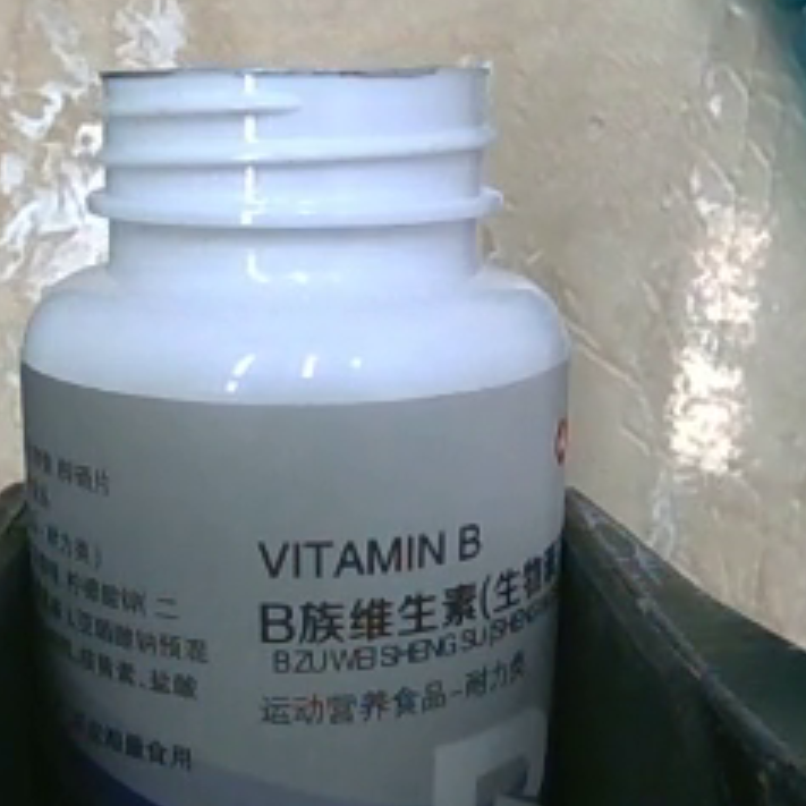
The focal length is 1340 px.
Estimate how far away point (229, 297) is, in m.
0.106
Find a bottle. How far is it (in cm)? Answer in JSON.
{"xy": [297, 409], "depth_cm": 10.1}
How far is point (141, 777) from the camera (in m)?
0.110
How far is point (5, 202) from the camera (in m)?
0.243
